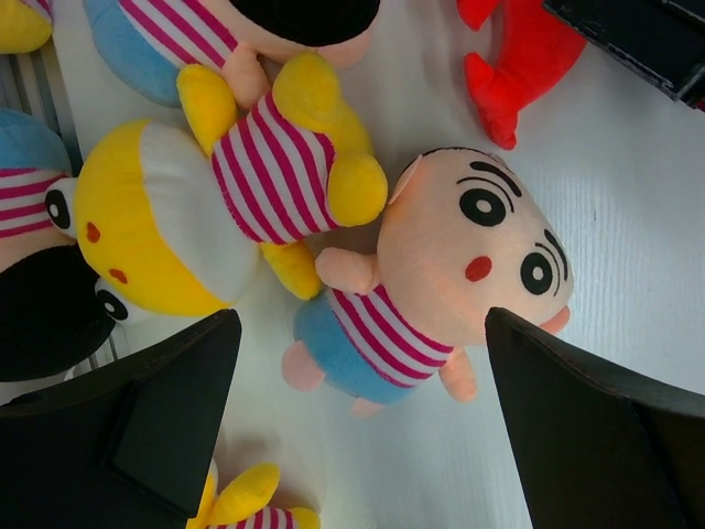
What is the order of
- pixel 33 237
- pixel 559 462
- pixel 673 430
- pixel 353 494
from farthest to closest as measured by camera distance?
pixel 353 494, pixel 33 237, pixel 559 462, pixel 673 430

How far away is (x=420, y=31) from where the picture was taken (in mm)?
275

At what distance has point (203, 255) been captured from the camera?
235 mm

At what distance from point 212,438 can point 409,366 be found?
5.75 inches

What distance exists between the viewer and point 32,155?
257 mm

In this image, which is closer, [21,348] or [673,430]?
[673,430]

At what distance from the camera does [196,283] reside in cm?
24.0

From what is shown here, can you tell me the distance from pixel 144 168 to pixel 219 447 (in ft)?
0.745

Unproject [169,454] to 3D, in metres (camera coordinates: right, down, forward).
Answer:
(-0.044, 0.044, 0.098)

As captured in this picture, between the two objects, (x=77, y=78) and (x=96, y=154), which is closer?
(x=96, y=154)

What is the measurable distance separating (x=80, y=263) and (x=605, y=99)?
1.176 ft

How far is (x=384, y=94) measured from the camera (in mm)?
283

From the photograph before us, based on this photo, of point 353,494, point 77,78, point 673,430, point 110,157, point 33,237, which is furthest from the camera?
point 353,494

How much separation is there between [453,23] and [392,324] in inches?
7.68

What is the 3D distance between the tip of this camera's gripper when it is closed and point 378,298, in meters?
0.094

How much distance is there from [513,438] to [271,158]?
176 millimetres

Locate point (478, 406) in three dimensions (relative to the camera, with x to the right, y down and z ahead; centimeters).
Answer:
(9.1, 10.6, 32.4)

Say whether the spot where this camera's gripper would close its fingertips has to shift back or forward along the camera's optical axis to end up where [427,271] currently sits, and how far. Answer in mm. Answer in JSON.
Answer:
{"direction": "forward", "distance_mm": 65}

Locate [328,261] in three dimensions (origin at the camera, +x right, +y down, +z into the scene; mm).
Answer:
(-16, -2, 242)

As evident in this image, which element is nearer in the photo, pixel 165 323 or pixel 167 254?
pixel 167 254

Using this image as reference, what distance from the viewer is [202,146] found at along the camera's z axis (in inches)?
9.45

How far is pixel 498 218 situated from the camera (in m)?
0.212

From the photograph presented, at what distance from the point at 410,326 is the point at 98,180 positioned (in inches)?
7.26

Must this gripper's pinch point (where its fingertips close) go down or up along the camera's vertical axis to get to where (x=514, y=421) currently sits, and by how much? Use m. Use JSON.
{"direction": "down", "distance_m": 0.025}

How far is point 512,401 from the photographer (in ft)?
0.402

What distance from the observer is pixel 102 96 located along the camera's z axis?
289mm

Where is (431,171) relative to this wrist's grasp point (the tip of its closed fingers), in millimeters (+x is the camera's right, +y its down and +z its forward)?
(37, -67, 73)
